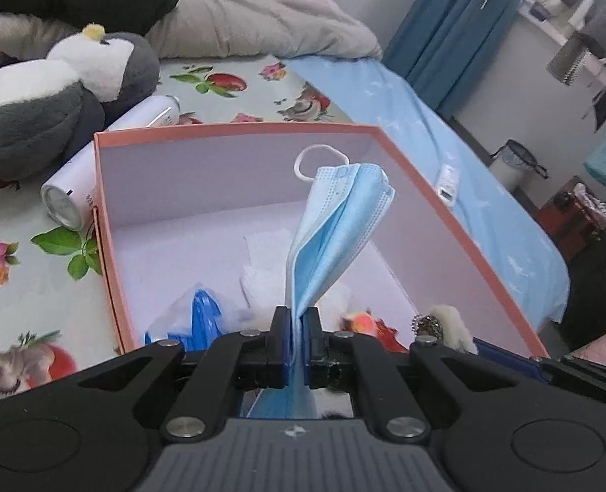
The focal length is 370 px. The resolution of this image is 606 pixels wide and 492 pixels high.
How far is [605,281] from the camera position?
1161 millimetres

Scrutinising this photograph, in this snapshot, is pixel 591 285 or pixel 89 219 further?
pixel 591 285

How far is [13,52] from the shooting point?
1.214ft

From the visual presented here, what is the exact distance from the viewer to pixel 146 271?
33.3 centimetres

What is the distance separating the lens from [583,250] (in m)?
1.34

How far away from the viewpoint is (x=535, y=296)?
1.770ft

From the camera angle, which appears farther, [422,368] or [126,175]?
[126,175]

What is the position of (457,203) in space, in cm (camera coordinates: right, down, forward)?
(26.5, -7.1, 60.1)

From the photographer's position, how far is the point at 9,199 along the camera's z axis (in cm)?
31.3

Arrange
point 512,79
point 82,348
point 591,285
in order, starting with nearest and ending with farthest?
point 82,348 → point 591,285 → point 512,79

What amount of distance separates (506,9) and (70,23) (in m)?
2.17

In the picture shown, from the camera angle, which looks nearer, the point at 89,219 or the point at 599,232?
the point at 89,219

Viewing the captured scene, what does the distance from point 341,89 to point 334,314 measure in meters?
0.52

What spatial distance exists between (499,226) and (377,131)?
35.2 centimetres

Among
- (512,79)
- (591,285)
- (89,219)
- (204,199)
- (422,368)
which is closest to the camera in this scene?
(422,368)

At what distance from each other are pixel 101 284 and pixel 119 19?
1.258ft

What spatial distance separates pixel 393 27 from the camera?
6.830ft

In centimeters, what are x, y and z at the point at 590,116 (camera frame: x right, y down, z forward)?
(160.7, -69.7, 153.2)

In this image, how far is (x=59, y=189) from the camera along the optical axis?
0.949 ft

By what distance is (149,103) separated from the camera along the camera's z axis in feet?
1.32

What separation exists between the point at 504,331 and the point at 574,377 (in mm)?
167

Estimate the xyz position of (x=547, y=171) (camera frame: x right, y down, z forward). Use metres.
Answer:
(1.458, -0.426, 1.848)

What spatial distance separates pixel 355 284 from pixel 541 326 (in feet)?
1.30
